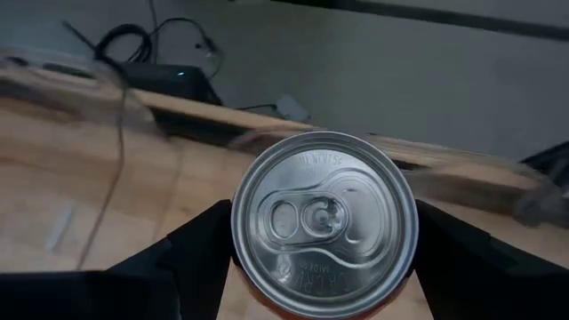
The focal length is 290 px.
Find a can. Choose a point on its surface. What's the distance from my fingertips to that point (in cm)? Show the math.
Where the fingertips would meet: pixel (315, 211), depth ≈ 10.9 cm
Can: pixel (324, 220), depth ≈ 8.7 cm
Forward = object depth - fingertip depth = 8.7 - 10.9 = -2.2 cm
Right of the fingertips ≈ 0.1 cm
Down from the fingertips ≈ -0.1 cm
Total distance = √(forward² + right² + down²) = √((-2.2)² + 0.1² + (-0.1)²) = 2.2 cm
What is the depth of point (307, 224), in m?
0.09
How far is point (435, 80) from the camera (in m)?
0.95
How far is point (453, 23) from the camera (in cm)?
101.3
